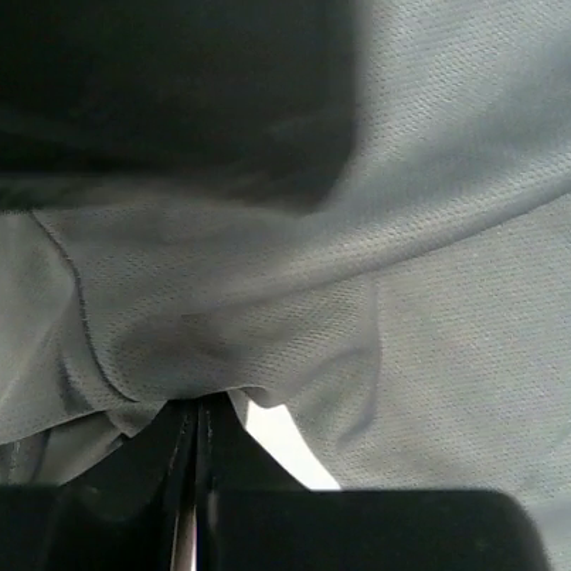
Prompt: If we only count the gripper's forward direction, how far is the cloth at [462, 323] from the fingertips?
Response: The forward offset of the cloth at [462, 323] from the gripper's fingertips along the gripper's pointing direction is 1.7cm.

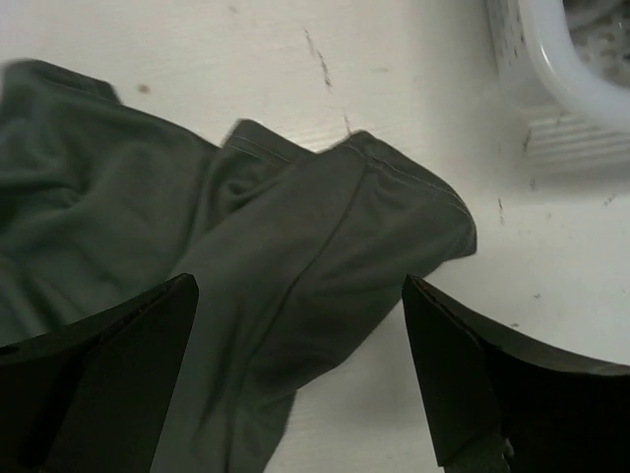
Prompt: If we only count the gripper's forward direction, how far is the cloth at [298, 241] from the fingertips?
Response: The forward offset of the cloth at [298, 241] from the gripper's fingertips along the gripper's pointing direction is 5.3cm.

